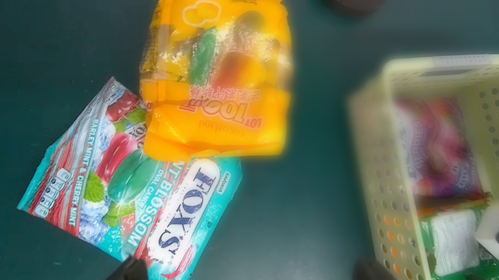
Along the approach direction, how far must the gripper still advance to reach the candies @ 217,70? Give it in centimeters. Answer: 19.6 cm
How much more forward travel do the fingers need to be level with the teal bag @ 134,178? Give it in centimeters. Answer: 13.9 cm
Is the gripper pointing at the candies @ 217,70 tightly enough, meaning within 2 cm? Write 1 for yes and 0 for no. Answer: 0
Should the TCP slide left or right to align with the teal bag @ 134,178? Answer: left
